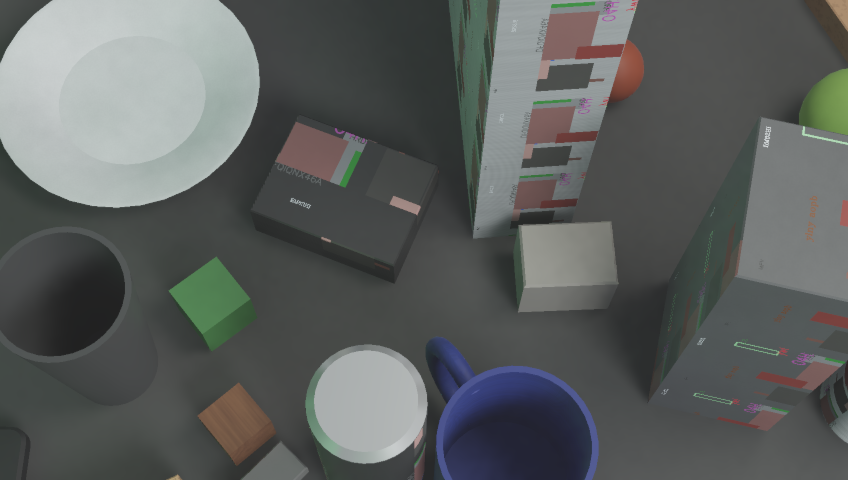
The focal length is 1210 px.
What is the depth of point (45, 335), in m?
0.622
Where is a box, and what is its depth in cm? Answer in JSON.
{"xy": [761, 283], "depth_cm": 48.0}
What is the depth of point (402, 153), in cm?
68.6
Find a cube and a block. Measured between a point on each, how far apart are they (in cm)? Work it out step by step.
Cube: pixel (237, 424), depth ≈ 62.8 cm
Block: pixel (213, 303), depth ≈ 64.8 cm
Difference across the image ≈ 6.4 cm
Depth difference = 64.8 - 62.8 = 2.0 cm
Straight-line distance = √(difference across the image² + depth difference²) = √(6.4² + 2.0²) = 6.7 cm
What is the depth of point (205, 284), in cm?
65.3
